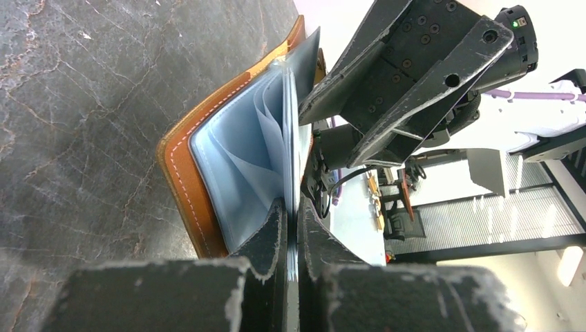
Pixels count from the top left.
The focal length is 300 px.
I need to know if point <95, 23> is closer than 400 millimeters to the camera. yes
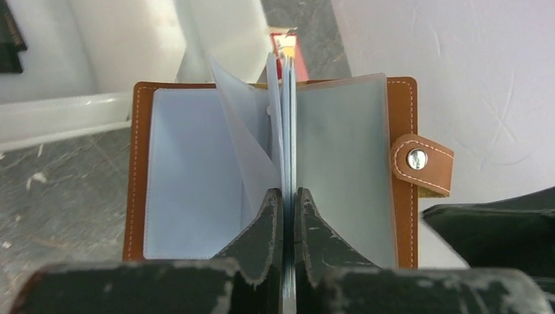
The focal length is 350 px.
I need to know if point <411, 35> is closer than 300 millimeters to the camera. no
